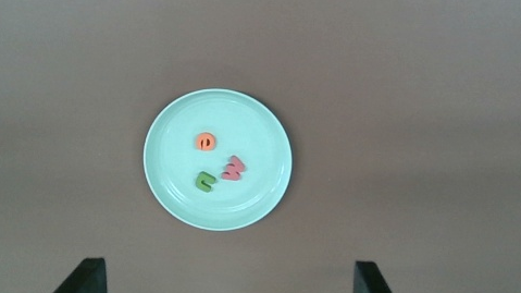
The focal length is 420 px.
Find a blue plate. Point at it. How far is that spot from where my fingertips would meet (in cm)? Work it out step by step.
Where the fingertips would meet: pixel (233, 270), depth ~ 16.4 cm
Blue plate: pixel (248, 132), depth ~ 57.1 cm
Forward = object depth - fingertip depth = 57.1 - 16.4 = 40.7 cm
Right of the fingertips ~ -0.7 cm
Down from the fingertips ~ -3.9 cm
Straight-line distance = sqrt(forward**2 + right**2 + down**2) = sqrt(40.7**2 + (-0.7)**2 + (-3.9)**2) = 40.9 cm
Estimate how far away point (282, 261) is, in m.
0.617
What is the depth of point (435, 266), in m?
0.612
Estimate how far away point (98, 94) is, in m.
0.569
